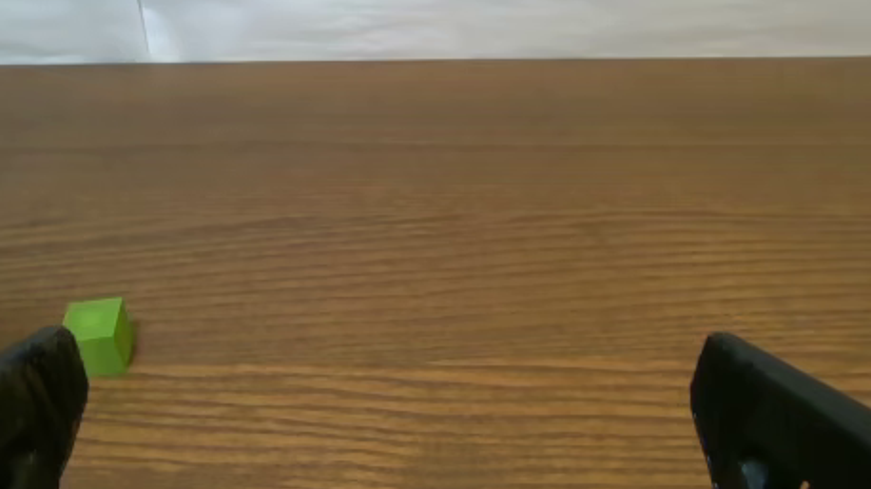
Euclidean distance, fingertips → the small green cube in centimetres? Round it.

25 centimeters.

